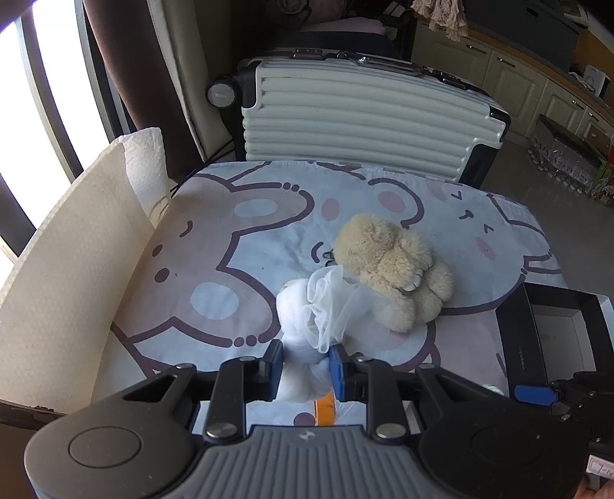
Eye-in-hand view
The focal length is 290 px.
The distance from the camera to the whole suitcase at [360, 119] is 411 mm.
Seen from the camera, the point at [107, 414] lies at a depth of 57 mm.
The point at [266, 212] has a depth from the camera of 418 mm.
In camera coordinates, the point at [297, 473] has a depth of 48 mm.
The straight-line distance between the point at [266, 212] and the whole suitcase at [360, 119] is 219 mm.
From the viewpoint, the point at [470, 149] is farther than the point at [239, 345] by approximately 120 mm.
